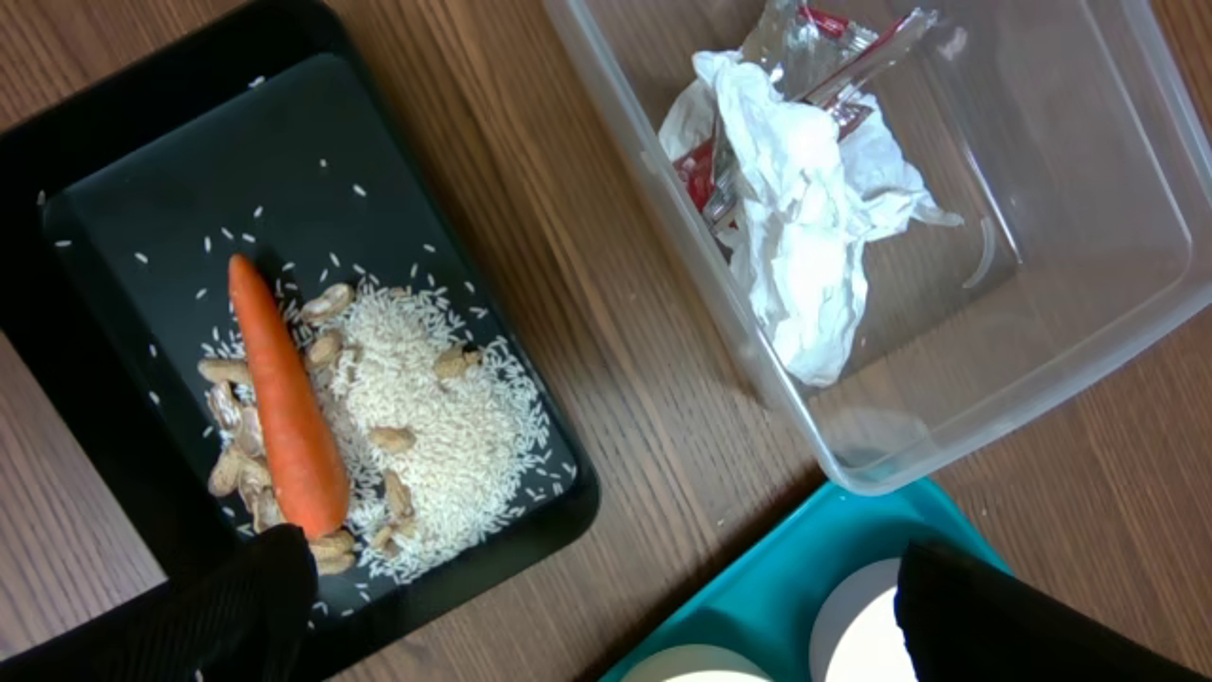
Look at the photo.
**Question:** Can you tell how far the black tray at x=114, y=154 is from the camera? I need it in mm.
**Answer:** Estimated at 286 mm.

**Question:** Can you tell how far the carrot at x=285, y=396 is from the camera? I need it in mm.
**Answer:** Estimated at 279 mm.

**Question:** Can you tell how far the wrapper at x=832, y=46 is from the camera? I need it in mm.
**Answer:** Estimated at 289 mm.

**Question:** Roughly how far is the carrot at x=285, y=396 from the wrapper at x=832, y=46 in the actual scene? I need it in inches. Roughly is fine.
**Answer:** They're about 12 in apart.

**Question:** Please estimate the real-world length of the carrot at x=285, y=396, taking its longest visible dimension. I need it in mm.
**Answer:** I'd guess 136 mm.

